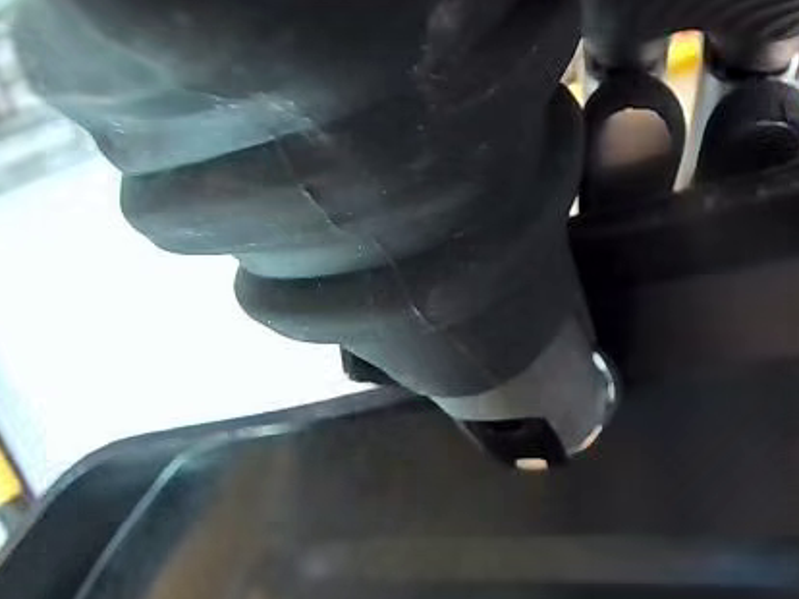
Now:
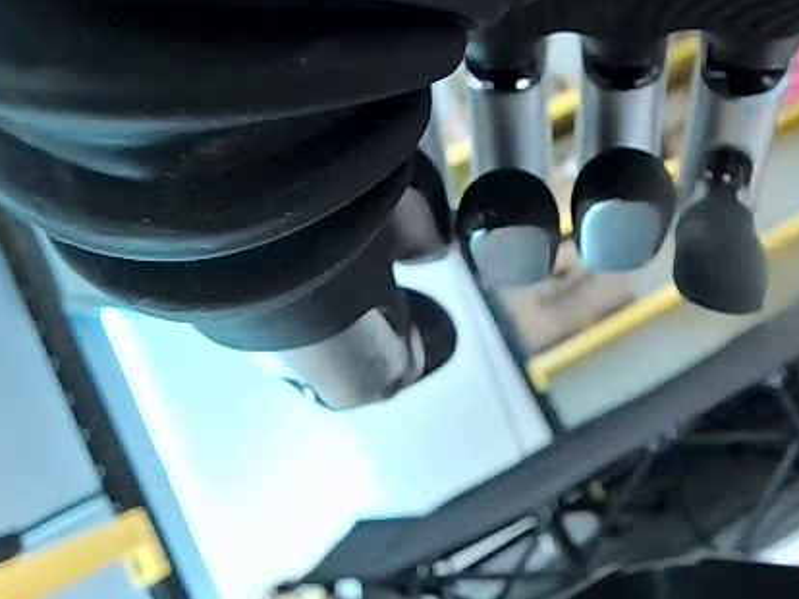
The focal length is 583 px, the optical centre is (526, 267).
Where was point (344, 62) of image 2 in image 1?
on the gripper
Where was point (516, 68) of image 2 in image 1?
on the gripper
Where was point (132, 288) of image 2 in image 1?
on the gripper
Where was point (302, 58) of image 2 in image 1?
on the gripper
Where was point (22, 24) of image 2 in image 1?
on the gripper
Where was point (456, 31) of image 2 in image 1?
on the gripper
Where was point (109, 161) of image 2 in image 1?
on the gripper
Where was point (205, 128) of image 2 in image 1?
on the gripper
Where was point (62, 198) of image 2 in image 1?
on the gripper
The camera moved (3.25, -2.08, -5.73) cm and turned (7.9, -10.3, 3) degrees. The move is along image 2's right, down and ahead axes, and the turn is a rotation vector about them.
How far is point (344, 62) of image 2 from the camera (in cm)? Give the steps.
Match in image 1: it moves with the camera, so can't triangulate
Estimated depth ≈ 5.7 cm
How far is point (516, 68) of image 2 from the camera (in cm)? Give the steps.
Match in image 1: it moves with the camera, so can't triangulate
Estimated depth ≈ 11.8 cm
